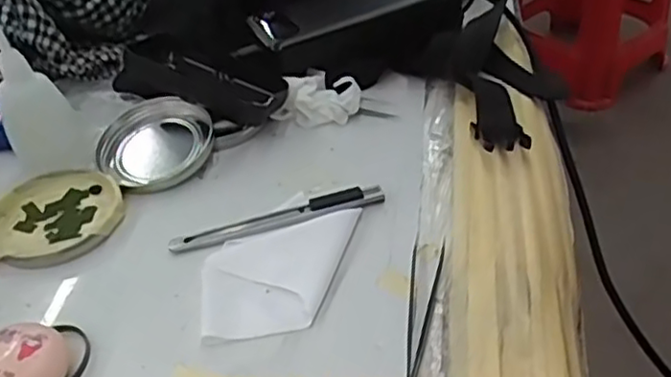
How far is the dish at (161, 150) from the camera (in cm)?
44.2
